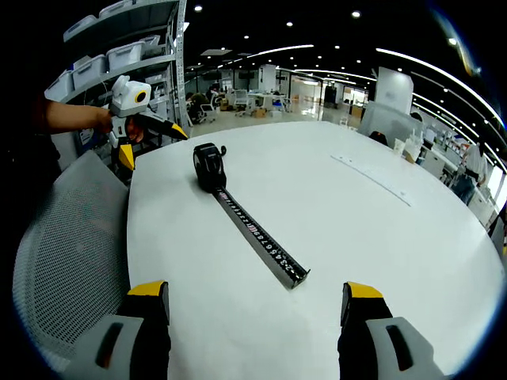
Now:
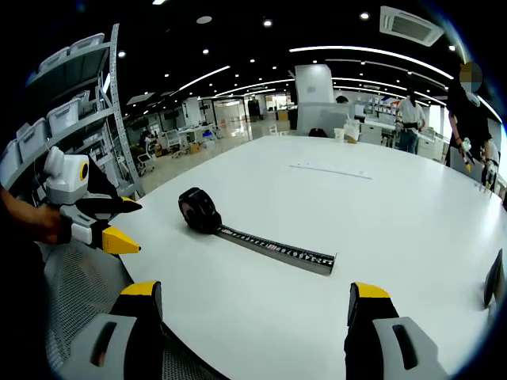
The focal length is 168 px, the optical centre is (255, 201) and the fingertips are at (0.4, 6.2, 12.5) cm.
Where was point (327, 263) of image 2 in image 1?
[294, 275]
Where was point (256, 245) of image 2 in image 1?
[240, 220]
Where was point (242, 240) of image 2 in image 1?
[231, 209]
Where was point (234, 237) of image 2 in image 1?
[226, 204]
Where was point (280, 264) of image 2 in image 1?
[251, 250]
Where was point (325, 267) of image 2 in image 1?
[289, 278]
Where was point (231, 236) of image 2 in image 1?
[225, 201]
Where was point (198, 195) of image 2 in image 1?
[209, 150]
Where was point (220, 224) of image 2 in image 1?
[223, 186]
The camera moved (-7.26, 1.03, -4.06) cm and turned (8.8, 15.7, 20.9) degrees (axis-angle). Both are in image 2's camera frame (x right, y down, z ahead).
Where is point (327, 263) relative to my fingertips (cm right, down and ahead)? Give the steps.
In image 1: (294, 275)
Lens distortion: too large to triangulate
Depth by eye: about 21.3 cm
Right of the camera: about 10.2 cm
Down from the camera: about 8.9 cm
Offset = (right, down, depth) - fingertips = (10.2, 8.9, 21.3) - (0.4, 6.2, 12.5) = (9.8, 2.7, 8.8) cm
Would closing now pinch that exact spot? no
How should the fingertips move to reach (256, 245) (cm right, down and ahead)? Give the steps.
In image 1: (240, 220)
Lens distortion: small
Corrected for the turn = (240, 220) rotated by (-8.8, -15.7, -20.9) degrees = (205, 262)
Disparity in x = 205 - 256 = -51 px
Pixels from centre = 205 - 255 = -50 px
Depth = (focal length * move right - pixels from centre * move ahead) / disparity = (168 * (-7.26) - (-50) * (-4.06)) / (-51) = (-1219.68 - 203) / (-51) = -1422.68 / (-51) = 27.9 cm
Right of the camera: about 0.1 cm
Down from the camera: about 7.6 cm
Offset = (right, down, depth) - fingertips = (0.1, 7.6, 27.9) - (0.4, 6.2, 12.5) = (-0.3, 1.4, 15.4) cm
Would closing now pinch that exact spot? no
